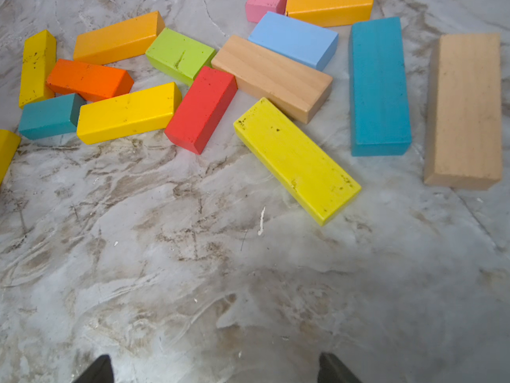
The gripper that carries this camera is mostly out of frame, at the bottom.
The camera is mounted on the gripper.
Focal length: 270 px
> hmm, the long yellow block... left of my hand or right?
Right
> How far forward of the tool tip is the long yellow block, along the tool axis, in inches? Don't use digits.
Four inches
